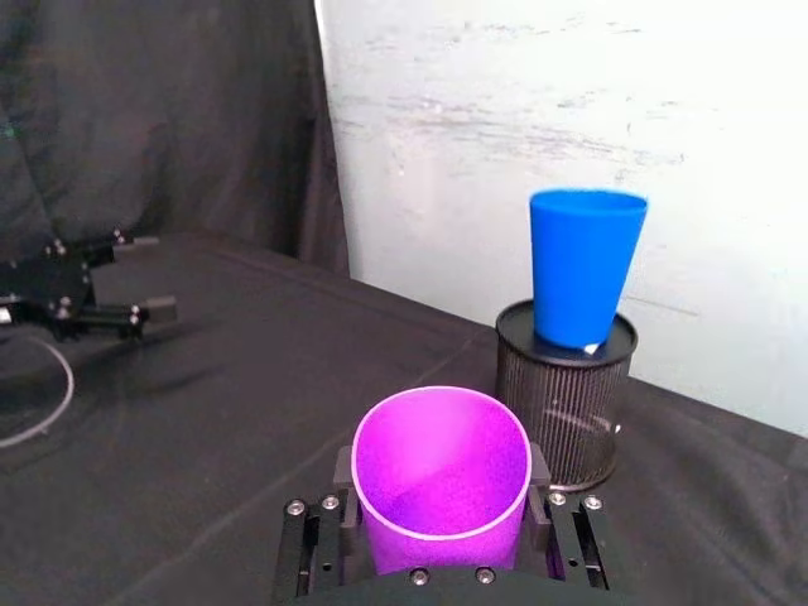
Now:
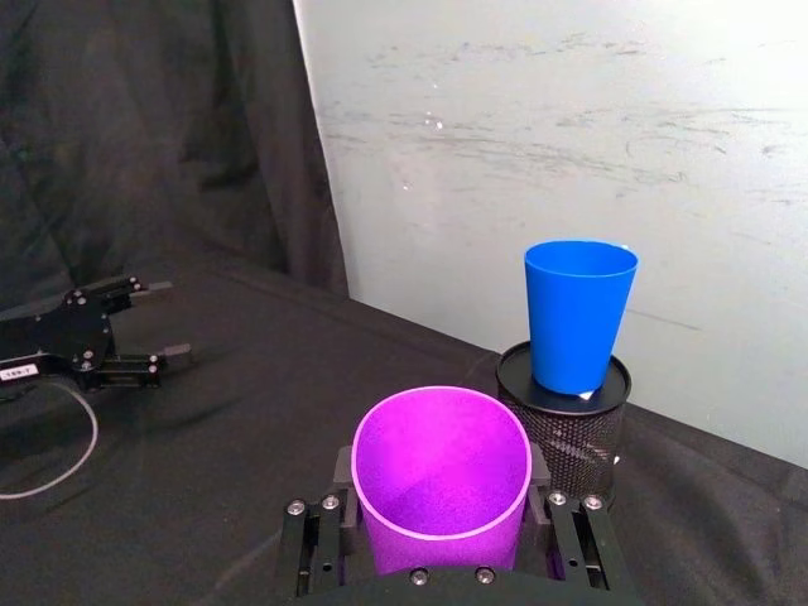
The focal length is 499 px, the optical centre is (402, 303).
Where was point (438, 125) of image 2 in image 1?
[437, 108]
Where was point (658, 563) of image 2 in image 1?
[663, 527]
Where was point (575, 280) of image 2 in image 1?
[583, 218]
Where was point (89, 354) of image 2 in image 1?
[65, 300]
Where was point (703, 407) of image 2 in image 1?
[700, 395]
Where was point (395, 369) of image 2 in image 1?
[389, 341]
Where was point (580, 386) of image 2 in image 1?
[584, 339]
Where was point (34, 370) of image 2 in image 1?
[6, 317]
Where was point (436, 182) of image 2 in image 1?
[433, 166]
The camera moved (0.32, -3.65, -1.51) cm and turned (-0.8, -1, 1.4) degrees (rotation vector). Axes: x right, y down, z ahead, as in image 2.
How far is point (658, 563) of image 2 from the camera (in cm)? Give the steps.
Match in image 1: (663, 527)
Lens distortion: small
Corrected for the turn = (663, 527) rotated by (0.8, 1, -1.4) degrees = (678, 514)
Shift in y = 514 - 563 = -49 px
Pixels from centre = 514 - 303 = 211 px
Depth = (focal length × move down - pixels from centre × move ahead) / shift = (499 × (-3.65) - 211 × (-1.51)) / (-49) = (-1821.35 - (-318.61)) / (-49) = -1502.74 / (-49) = 30.7 cm
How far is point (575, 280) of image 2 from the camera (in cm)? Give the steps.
Match in image 1: (583, 218)
Lens distortion: small
Corrected for the turn = (583, 218) rotated by (0.8, 1, -1.4) degrees = (591, 206)
Shift in y = 206 - 280 = -74 px
Pixels from centre = 206 - 303 = -97 px
Depth = (focal length × move down - pixels from centre × move ahead) / shift = (499 × (-3.65) - (-97) × (-1.51)) / (-74) = (-1821.35 - 146.47) / (-74) = -1967.82 / (-74) = 26.6 cm
